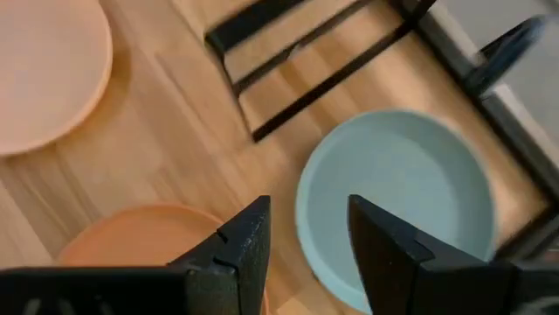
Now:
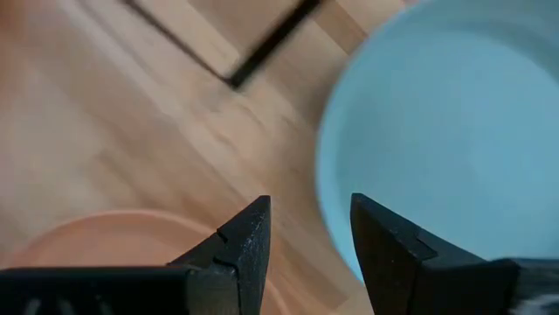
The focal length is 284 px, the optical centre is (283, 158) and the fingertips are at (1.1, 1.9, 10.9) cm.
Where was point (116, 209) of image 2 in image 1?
[163, 205]
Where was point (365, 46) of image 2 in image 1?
[335, 131]
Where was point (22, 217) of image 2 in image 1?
[100, 202]
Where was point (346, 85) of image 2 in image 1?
[321, 151]
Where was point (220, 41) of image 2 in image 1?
[251, 114]
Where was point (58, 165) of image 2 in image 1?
[132, 172]
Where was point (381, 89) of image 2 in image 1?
[342, 157]
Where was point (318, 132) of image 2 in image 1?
[301, 175]
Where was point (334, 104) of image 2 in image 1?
[312, 161]
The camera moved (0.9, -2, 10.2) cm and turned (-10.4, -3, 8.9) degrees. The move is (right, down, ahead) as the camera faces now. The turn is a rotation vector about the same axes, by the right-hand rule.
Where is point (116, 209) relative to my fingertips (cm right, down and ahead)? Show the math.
Match in image 1: (163, 205)
Lens distortion: small
With the camera's turn undone = (163, 205) rotated by (10.4, 3, -8.9) degrees = (187, 169)
Shift in x = 187 - 116 = 71 px
Pixels from centre = 187 - 283 = -96 px
Depth = (focal length · move right - pixels from centre · move ahead) / shift = (284 · 0.9 - (-96) · 10.2) / 71 = (255.6 - (-979.2)) / 71 = 1234.8 / 71 = 17.4 cm
Right of the camera = (x - centre x) · depth / focal length = (116 - 283) · 17.4 / 284 = -10.2 cm
Down from the camera = (y - centre y) · depth / focal length = (209 - 158) · 17.4 / 284 = 3.1 cm
From the fingertips = (right, down, depth) - fingertips = (-10.2, 3.1, 17.4) - (1.1, 1.9, 10.9) = (-11.3, 1.2, 6.5) cm
Between the fingers? no
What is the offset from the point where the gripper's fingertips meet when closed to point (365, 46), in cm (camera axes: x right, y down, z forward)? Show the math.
Match in image 1: (335, 131)
Lens distortion: small
With the camera's turn undone = (335, 131) rotated by (10.4, 3, -8.9) degrees = (344, 68)
Shift in y = 68 - 46 = 22 px
Pixels from centre = 68 - 158 = -90 px
Depth = (focal length · move down - pixels from centre · move ahead) / shift = (284 · (-2) - (-90) · 10.2) / 22 = (-568 - (-918)) / 22 = 350 / 22 = 15.9 cm
Right of the camera = (x - centre x) · depth / focal length = (365 - 283) · 15.9 / 284 = 4.6 cm
Down from the camera = (y - centre y) · depth / focal length = (46 - 158) · 15.9 / 284 = -6.3 cm
From the fingertips = (right, down, depth) - fingertips = (4.6, -6.3, 15.9) - (1.1, 1.9, 10.9) = (3.5, -8.2, 5.0) cm
Between the fingers? no
